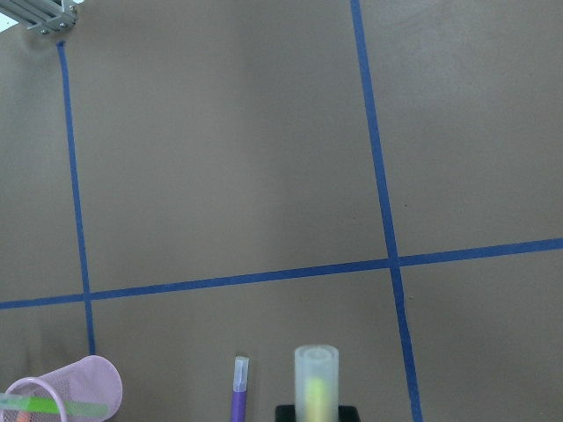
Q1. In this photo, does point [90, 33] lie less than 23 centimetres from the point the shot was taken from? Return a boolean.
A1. False

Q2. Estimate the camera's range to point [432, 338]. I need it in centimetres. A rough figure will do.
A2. 41

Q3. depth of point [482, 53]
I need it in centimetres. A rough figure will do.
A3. 41

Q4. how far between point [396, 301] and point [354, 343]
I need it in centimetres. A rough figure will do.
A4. 6

